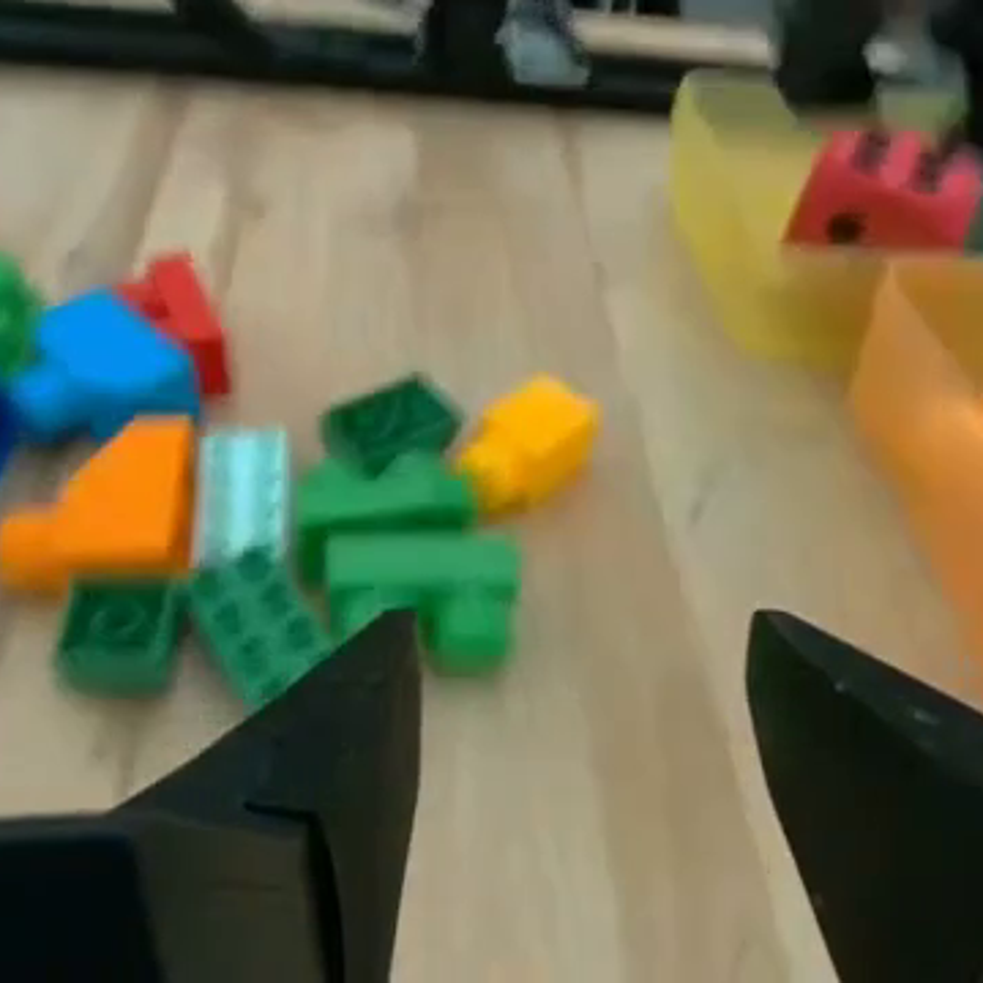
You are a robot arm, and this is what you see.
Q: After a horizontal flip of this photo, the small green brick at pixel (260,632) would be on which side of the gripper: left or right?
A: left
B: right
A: B
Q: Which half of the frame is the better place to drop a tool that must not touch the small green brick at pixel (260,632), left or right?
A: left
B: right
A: B
